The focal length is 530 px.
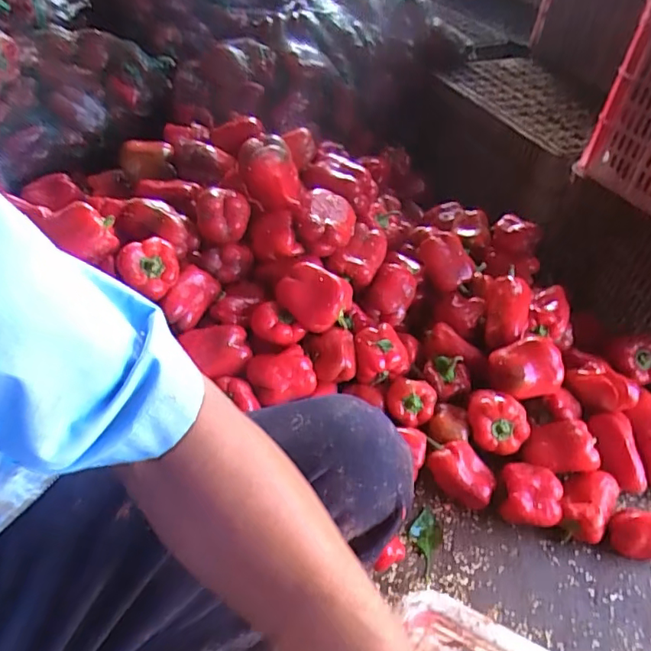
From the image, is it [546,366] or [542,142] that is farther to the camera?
[542,142]

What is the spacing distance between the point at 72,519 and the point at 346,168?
1096 millimetres

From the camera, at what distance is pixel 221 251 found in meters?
1.052

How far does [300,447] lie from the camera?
37.5 cm

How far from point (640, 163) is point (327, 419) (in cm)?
99.2

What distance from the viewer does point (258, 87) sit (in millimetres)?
1934

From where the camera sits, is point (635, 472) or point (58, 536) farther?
point (635, 472)

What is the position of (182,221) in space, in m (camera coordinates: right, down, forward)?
(-0.283, -0.204, 1.085)

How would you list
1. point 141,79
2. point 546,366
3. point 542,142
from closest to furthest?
point 546,366 < point 542,142 < point 141,79

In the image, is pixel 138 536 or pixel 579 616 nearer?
pixel 138 536

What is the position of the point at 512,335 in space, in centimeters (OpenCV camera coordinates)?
(33.2, 1.8, 94.0)

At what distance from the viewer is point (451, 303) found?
3.380 ft

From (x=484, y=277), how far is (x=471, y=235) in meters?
0.202

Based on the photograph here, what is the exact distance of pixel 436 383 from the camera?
3.027 ft

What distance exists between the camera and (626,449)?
32.99 inches

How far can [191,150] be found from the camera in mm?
1393

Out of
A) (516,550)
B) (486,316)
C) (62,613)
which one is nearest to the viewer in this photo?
(62,613)

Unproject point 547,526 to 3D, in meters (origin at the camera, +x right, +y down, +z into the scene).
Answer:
(0.324, 0.293, 0.752)

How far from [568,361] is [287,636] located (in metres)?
0.896

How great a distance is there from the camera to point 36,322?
248 mm

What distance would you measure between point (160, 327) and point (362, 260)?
0.755 meters

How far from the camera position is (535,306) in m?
1.014

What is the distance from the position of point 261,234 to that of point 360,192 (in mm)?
295
